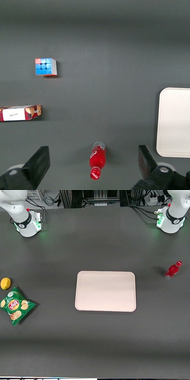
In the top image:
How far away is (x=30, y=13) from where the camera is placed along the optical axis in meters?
0.59

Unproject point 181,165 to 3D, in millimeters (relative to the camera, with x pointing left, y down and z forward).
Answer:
(-340, 275, 573)

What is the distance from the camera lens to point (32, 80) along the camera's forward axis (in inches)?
23.63

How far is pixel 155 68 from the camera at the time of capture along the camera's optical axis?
56.4 centimetres

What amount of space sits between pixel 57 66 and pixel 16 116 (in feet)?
0.74

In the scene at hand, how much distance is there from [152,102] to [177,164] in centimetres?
26.6

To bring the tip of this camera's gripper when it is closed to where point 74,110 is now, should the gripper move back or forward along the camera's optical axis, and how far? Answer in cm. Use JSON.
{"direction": "forward", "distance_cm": 43.1}

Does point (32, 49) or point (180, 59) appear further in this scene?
point (32, 49)

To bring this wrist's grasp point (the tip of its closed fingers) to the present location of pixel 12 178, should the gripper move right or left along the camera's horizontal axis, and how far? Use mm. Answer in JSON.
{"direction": "left", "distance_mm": 50}

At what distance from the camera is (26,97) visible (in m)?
0.60

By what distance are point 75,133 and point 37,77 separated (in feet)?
0.85

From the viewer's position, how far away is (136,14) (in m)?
0.56

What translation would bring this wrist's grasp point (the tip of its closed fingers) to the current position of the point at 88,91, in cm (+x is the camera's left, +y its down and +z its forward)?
(2.3, -6.7, 42.4)

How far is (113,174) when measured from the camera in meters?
0.59

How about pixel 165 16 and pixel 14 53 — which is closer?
pixel 165 16

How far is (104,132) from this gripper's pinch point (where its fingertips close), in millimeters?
438

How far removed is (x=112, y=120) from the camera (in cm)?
58.5

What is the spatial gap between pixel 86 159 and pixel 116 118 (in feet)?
0.65

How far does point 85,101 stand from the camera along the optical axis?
0.59 m

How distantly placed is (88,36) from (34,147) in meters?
0.48

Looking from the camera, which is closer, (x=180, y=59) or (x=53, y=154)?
(x=180, y=59)

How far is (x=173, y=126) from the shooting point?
567mm

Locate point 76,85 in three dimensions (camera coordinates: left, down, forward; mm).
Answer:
(69, -38, 588)

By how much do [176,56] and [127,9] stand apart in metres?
0.25

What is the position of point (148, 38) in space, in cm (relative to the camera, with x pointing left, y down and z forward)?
(-20.0, -20.8, 56.0)
